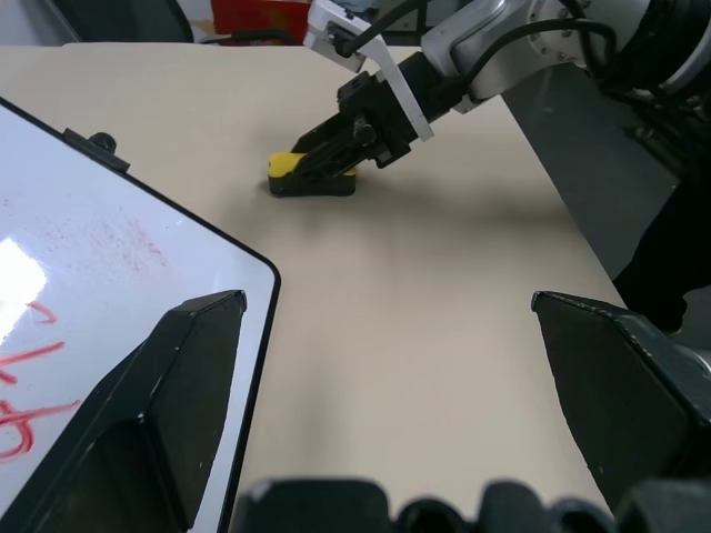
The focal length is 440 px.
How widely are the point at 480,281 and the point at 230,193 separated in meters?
0.209

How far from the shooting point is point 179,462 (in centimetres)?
6.5

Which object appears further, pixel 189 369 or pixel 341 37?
pixel 341 37

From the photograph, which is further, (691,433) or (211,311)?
(211,311)

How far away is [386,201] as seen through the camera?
356mm

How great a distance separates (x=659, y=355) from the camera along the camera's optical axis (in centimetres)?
6.6

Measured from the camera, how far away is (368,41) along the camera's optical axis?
0.868 ft

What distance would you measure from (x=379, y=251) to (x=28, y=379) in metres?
0.220

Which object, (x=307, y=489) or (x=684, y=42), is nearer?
(x=307, y=489)

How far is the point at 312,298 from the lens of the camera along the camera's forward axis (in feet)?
0.914

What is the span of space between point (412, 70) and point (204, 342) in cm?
27.1

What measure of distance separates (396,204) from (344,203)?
0.134 ft

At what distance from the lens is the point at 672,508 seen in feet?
0.159

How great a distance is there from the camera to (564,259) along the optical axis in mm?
315

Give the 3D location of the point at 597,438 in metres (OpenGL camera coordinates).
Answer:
(0.043, -0.031, -0.078)

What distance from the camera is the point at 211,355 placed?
0.260ft

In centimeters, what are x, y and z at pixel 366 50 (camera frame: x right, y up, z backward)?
(0.6, 13.5, -27.1)

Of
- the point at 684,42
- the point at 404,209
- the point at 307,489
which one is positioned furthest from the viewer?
the point at 404,209

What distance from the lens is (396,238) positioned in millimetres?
326

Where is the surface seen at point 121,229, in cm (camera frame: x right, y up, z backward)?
(-10.4, 1.7, -19.3)

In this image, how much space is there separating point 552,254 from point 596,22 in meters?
0.149

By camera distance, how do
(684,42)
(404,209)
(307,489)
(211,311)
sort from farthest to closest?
1. (404,209)
2. (684,42)
3. (211,311)
4. (307,489)

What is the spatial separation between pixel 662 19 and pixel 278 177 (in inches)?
10.36
